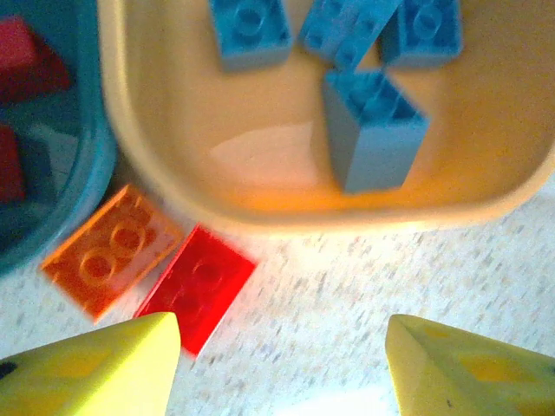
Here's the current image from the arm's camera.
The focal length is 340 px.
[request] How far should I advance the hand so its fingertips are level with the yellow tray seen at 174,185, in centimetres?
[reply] I'd say 2.3 cm.
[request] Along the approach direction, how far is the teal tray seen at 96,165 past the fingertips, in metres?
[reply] Around 0.024 m forward.
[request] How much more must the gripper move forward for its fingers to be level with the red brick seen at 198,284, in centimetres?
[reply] Still 4.4 cm.
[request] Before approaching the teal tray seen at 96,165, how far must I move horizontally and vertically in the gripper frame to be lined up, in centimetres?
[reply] The sideways and vertical offset from the gripper's axis to the teal tray seen at 96,165 is 5.4 cm to the left and 3.9 cm up.
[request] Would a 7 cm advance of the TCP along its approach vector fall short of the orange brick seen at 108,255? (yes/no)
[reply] No.
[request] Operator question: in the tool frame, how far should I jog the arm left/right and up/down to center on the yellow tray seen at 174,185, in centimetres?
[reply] Shift 3.2 cm to the left and 3.4 cm up.
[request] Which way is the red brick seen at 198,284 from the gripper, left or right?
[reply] I'm going with left.
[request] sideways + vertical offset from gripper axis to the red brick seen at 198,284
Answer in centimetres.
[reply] In gripper coordinates, pointing the fingers straight at the red brick seen at 198,284 calls for a shift of 3.6 cm to the left and 2.1 cm down.
